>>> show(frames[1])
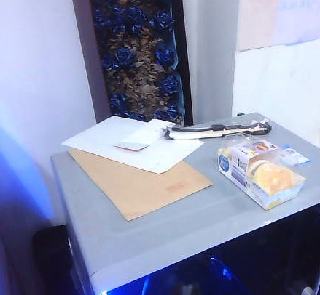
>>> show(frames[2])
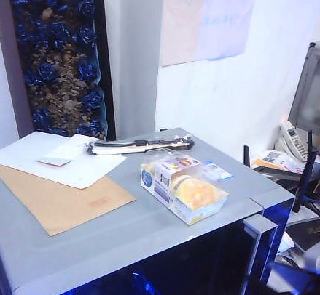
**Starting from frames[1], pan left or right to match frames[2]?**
right

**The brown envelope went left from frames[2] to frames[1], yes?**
no

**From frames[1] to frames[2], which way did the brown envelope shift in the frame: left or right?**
left

